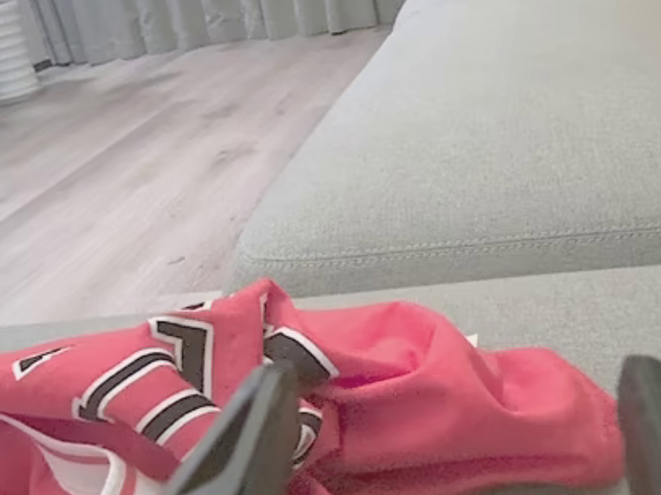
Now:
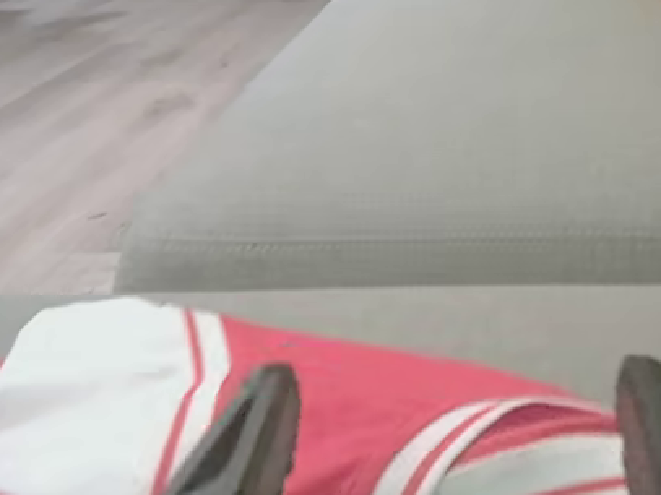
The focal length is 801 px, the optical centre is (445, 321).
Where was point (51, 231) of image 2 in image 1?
[135, 276]
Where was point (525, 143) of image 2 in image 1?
[590, 147]
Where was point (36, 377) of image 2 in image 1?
hidden
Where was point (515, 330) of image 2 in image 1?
[607, 301]
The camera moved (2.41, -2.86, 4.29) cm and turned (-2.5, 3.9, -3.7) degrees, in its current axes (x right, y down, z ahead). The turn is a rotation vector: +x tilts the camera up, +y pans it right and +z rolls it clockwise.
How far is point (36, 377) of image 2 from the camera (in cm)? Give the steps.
Match in image 1: hidden, so can't triangulate
Estimated depth ≈ 28.8 cm
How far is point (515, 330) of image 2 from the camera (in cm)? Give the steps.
Match in image 1: (607, 301)
Lens distortion: small
With the camera's turn undone = (607, 301) rotated by (2.5, -3.9, 3.7) degrees = (553, 275)
Shift in y = 275 − 330 = -55 px
Pixels from centre = 275 − 321 = -46 px
Depth = (focal length × move down − pixels from centre × move ahead) / shift = (801 × (-2.86) − (-46) × 4.29) / (-55) = (-2290.86 − (-197.34)) / (-55) = -2093.52 / (-55) = 38.1 cm
